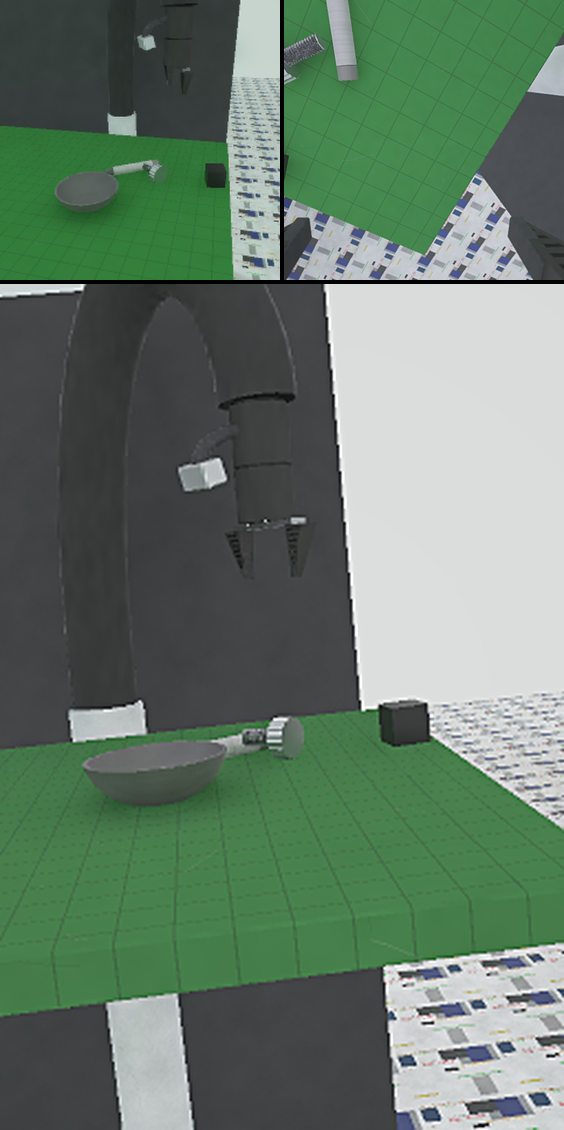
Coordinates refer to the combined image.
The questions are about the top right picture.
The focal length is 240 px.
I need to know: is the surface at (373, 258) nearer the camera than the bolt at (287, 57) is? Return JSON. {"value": false}
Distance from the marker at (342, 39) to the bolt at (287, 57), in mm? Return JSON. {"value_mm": 51}
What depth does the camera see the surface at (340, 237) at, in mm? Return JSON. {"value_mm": 1092}
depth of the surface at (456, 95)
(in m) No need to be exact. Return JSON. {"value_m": 0.25}
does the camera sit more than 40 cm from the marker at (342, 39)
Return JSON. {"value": false}
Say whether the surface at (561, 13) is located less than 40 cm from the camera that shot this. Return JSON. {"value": true}
